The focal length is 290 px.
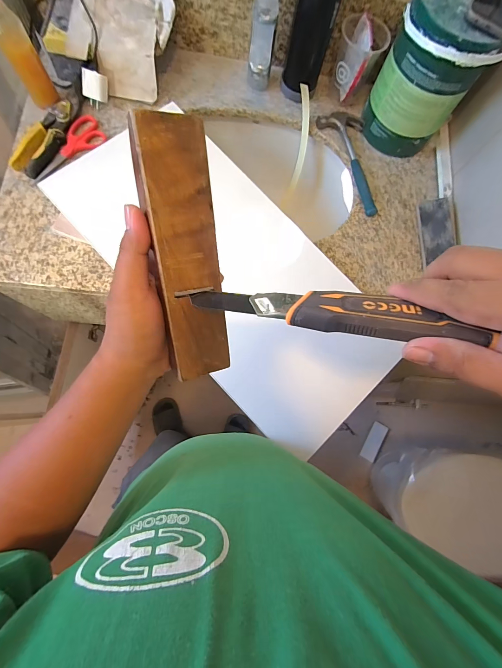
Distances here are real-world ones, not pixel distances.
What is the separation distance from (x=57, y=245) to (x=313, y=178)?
59.8cm

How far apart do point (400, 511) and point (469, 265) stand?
3.354 feet

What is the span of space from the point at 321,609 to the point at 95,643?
12.3 centimetres

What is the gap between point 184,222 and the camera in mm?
219

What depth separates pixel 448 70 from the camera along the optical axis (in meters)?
0.508

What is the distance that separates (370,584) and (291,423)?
11.44 inches

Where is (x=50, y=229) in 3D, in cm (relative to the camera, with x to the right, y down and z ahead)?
(-35.9, -18.6, 53.8)

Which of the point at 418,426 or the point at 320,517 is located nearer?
the point at 320,517

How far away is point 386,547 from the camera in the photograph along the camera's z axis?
0.225 meters

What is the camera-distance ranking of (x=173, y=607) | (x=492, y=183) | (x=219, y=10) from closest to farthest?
(x=173, y=607), (x=492, y=183), (x=219, y=10)

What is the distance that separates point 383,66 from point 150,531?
83.6 cm

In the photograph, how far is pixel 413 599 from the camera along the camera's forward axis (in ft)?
0.606

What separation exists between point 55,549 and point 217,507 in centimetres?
16.8

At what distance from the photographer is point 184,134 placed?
0.203 m

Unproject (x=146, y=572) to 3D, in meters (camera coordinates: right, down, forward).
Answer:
(-0.065, 0.149, 0.177)

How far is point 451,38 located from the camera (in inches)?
18.62

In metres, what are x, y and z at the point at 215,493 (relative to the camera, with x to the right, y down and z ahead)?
(-0.032, 0.144, 0.258)

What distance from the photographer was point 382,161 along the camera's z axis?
0.669 m

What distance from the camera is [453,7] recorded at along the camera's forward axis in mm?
478

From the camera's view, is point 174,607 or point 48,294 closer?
point 174,607

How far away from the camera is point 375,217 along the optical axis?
2.056 ft

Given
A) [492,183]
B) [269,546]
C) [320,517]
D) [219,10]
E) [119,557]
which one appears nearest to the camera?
[119,557]
